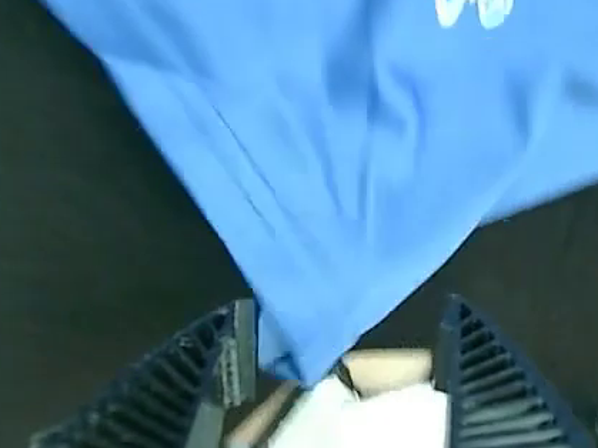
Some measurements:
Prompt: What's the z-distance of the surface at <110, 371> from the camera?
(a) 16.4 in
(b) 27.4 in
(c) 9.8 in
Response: c

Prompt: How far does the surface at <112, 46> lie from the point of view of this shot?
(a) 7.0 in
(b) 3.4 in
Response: a

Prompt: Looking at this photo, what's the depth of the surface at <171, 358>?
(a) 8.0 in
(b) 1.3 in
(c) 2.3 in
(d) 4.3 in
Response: d

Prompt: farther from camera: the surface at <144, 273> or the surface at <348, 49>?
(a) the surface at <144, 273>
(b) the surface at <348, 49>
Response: a

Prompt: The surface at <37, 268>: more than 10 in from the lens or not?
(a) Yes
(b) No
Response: b

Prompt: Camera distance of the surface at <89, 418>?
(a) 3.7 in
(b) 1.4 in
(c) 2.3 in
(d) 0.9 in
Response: a

